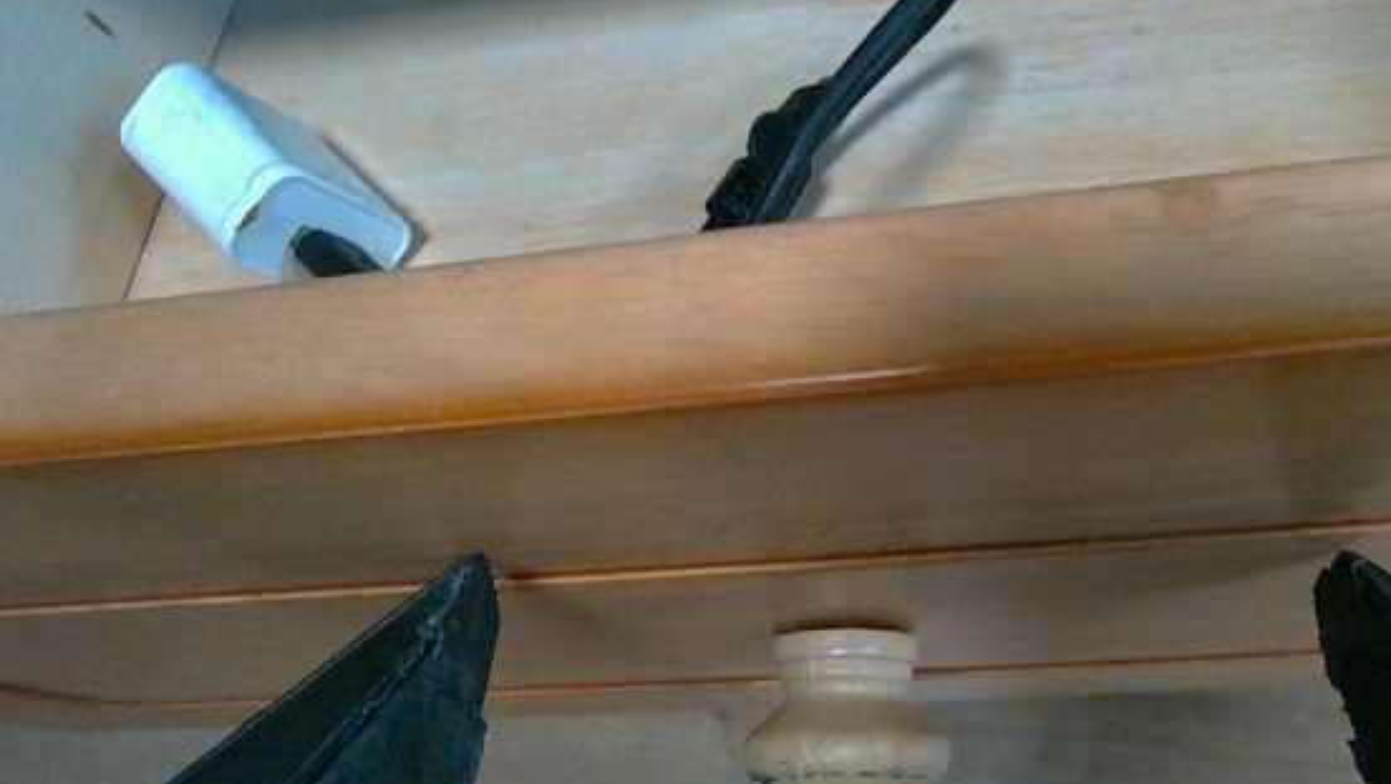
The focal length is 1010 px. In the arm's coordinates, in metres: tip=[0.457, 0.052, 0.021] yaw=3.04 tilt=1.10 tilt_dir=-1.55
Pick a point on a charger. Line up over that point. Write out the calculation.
Charger: pixel (255, 175)
Where the gripper would land: (886, 575)
Error right in the image ~ -0.128 m
Error up in the image ~ 0.099 m
Image right, in the arm's axes = (cos(yaw), sin(yaw)) = (cos(3.04), sin(3.04)) = (-0.995, 0.101)
Image up, in the arm's axes = (-sin(yaw), cos(yaw)) = (-0.101, -0.995)
Move = error right * image right + error up * image up = -0.128 * (-0.995, 0.101) + 0.099 * (-0.101, -0.995) = (0.117, -0.111) m
Target = tip + move = (0.457, 0.052) + (0.117, -0.111) = (0.574, -0.059) m
Length of the move = sqrt(0.117**2 + (-0.111)**2) = 0.161 m
Lined up before the move (within 0.02 m)? 0.161 >= 0.02, so no
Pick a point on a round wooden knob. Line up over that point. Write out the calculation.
Round wooden knob: pixel (845, 712)
Where the gripper would land: (886, 575)
Error right in the image ~ -0.008 m
Error up in the image ~ -0.009 m
Image right, in the arm's axes = (cos(yaw), sin(yaw)) = (cos(3.04), sin(3.04)) = (-0.995, 0.101)
Image up, in the arm's axes = (-sin(yaw), cos(yaw)) = (-0.101, -0.995)
Move = error right * image right + error up * image up = -0.008 * (-0.995, 0.101) + (-0.009) * (-0.101, -0.995) = (0.009, 0.008) m
Target = tip + move = (0.457, 0.052) + (0.009, 0.008) = (0.466, 0.060) m
Length of the move = sqrt(0.009**2 + 0.008**2) = 0.012 m
Lined up before the move (within 0.02 m)? 0.012 < 0.02, so yes
